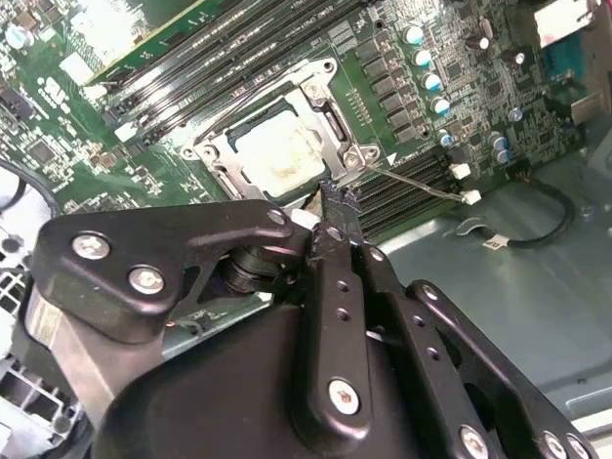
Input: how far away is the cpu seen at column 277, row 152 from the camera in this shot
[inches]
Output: Approx. 8.7 in
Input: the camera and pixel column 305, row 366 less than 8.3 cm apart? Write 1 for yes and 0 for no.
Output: 1
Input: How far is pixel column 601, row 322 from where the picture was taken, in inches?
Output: Approx. 6.2 in
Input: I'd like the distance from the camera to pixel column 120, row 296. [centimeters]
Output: Approx. 6.4 cm
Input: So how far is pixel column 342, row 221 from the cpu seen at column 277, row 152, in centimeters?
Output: Approx. 9.8 cm
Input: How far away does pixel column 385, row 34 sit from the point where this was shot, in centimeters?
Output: Approx. 19.8 cm
